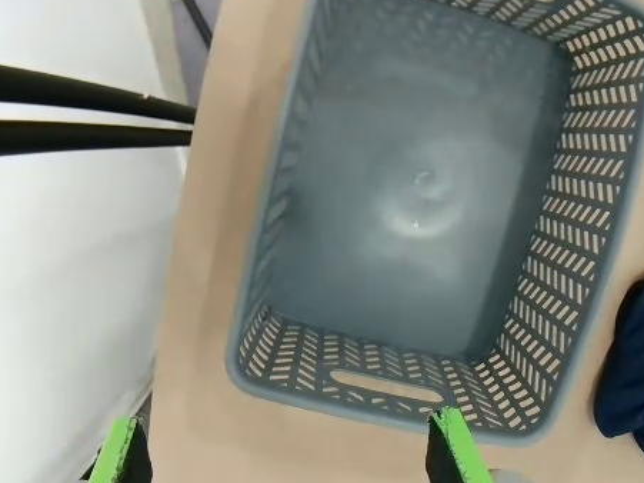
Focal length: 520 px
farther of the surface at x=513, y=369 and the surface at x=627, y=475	The surface at x=627, y=475
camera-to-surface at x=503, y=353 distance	0.407 m
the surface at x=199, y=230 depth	0.421 m
